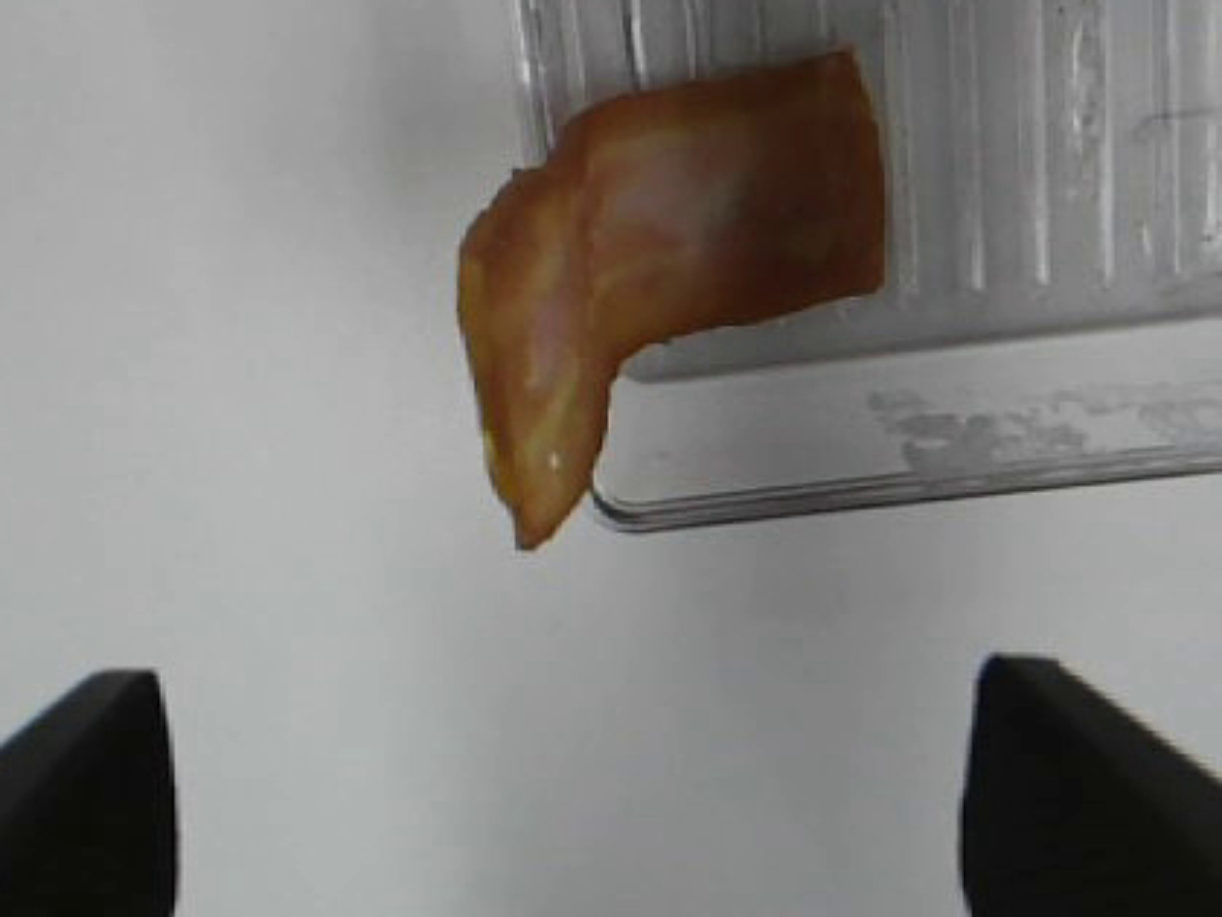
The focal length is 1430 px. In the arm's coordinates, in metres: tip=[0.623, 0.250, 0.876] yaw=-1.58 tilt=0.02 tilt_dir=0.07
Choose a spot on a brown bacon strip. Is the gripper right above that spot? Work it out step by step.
Brown bacon strip: at (659, 263)
Going straight down, the gripper lands at: (557, 471)
Offset right in the picture ≈ 0.018 m
Offset up in the picture ≈ 0.008 m
Picture right, in the arm's axes = (cos(yaw), sin(yaw)) = (cos(-1.58), sin(-1.58)) = (-0.009, -1.000)
Picture up, in the arm's axes = (-sin(yaw), cos(yaw)) = (1.000, -0.009)
Move = offset right × picture right + offset up × picture up = 0.018 × (-0.009, -1.000) + 0.008 × (1.000, -0.009) = (0.008, -0.018) m
Goal = tip + move = (0.623, 0.250) + (0.008, -0.018) = (0.631, 0.232) m
Length of the move = √(0.008² + (-0.018)²) = 0.01970 m
Lined up (within 0.02 m)? 0.01970 < 0.02, so yes
